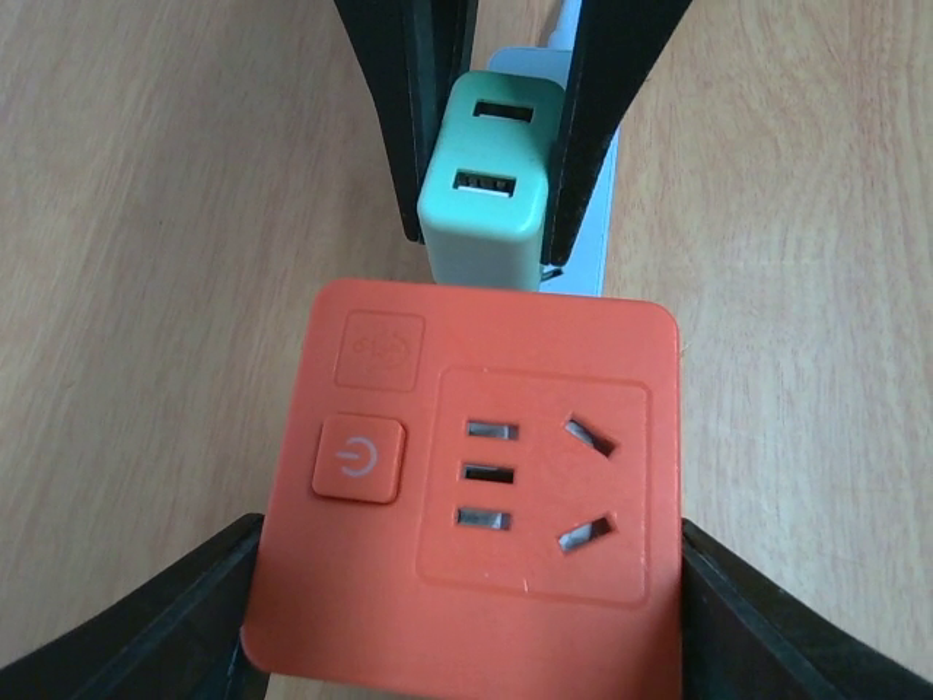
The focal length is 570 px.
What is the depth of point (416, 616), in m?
0.07
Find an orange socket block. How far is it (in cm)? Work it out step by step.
Pixel: (471, 533)
Edge pixels: (276, 481), (678, 506)
Size in pixels = √((678 − 276)² + (506 − 481)²) = 403 px
Actual size ≈ 5.7 cm
Depth = focal length × actual size / size in pixels = 570 × 5.7 / 403 = 8.1 cm
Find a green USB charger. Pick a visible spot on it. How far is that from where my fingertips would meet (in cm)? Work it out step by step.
Where the fingertips would meet: at (465, 548), depth ≈ 9.5 cm
Green USB charger: at (484, 190), depth ≈ 11.5 cm
Forward = object depth − fingertip depth = 11.5 − 9.5 = 2.0 cm
Right of the fingertips ≈ 0.4 cm
Down from the fingertips ≈ -6.5 cm
Total distance = √(forward² + right² + down²) = √(2.0² + 0.4² + (-6.5)²) = 6.8 cm
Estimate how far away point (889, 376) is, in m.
0.17
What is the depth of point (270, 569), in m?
0.08
